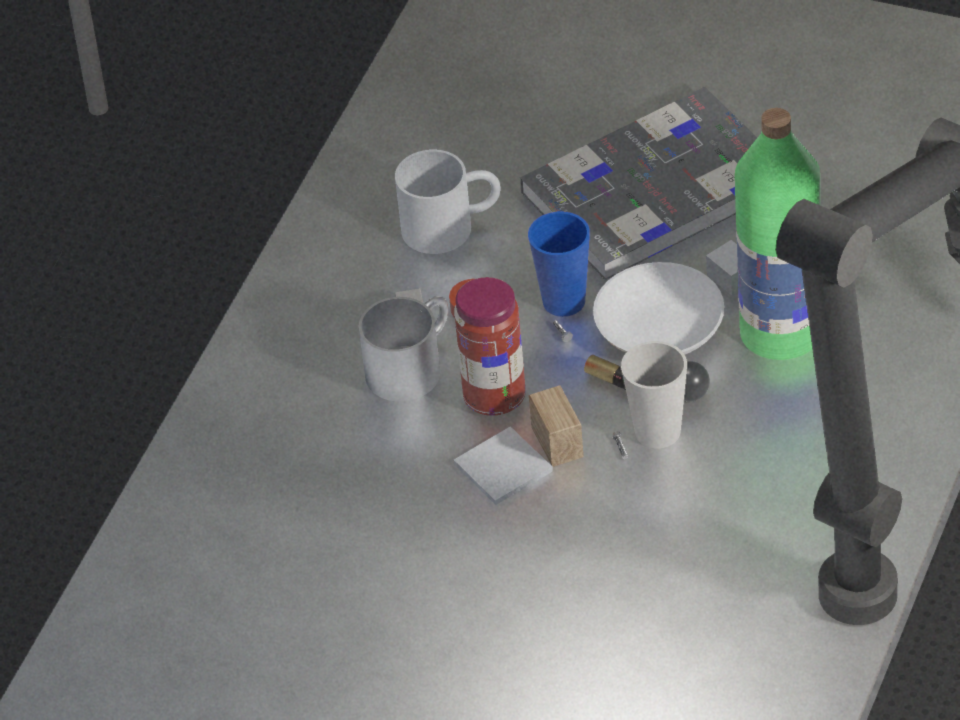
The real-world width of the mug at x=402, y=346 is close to 0.08 m.
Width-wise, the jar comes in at 0.07 m.
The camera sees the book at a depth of 4.51 m.
